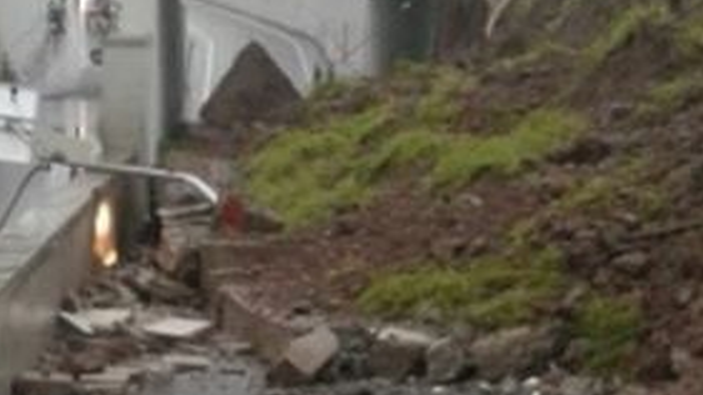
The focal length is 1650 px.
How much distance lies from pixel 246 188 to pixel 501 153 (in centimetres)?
590

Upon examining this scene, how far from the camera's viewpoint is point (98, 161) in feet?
71.0

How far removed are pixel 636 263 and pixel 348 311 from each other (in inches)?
94.1

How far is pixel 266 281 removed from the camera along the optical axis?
48.5 ft

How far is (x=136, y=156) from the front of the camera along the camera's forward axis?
25414 mm

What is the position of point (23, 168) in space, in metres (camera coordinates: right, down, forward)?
(-6.61, -0.58, 33.05)

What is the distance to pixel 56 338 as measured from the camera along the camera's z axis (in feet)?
42.1

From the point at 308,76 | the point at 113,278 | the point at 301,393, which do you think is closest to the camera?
the point at 301,393

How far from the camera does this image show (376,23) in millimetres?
36157

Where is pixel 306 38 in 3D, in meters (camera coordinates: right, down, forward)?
(-1.44, -5.06, 52.38)

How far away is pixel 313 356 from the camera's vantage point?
1167 centimetres

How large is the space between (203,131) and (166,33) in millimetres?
3139

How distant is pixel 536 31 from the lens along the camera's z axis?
973 inches

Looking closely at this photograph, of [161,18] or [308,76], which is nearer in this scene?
[161,18]

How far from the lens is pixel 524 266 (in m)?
12.9

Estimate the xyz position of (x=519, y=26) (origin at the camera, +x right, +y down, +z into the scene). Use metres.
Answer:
(2.60, -2.66, 25.66)

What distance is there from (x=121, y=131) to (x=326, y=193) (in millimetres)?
8421

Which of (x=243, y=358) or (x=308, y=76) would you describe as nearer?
(x=243, y=358)

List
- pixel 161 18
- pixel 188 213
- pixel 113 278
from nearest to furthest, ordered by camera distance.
pixel 113 278, pixel 188 213, pixel 161 18

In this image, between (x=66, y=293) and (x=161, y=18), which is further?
(x=161, y=18)

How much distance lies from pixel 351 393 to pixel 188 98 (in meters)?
34.0

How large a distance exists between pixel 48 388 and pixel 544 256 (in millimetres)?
4144

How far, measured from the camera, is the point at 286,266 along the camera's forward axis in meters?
15.2
